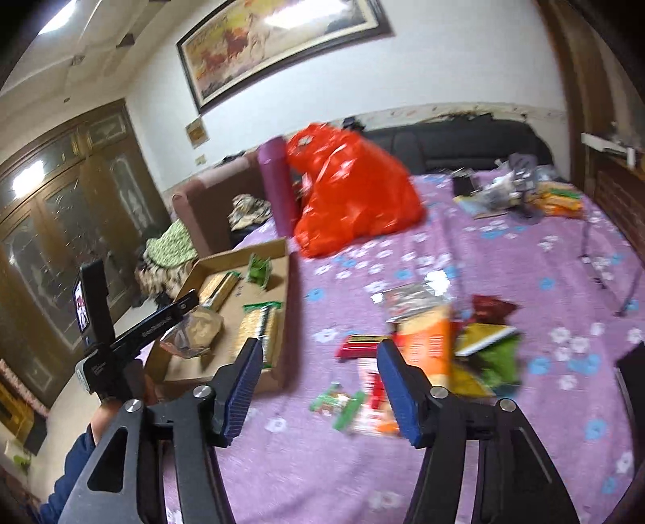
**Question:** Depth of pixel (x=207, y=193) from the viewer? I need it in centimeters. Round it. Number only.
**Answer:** 133

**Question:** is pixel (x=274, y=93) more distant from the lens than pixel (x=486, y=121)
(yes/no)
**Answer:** yes

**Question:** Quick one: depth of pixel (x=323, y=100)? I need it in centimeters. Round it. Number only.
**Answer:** 149

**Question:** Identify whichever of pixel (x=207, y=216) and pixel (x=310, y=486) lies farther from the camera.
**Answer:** pixel (x=207, y=216)

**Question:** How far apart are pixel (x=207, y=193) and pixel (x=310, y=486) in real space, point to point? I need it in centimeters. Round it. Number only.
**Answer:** 152

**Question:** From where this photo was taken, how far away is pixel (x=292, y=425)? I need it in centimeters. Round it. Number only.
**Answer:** 20

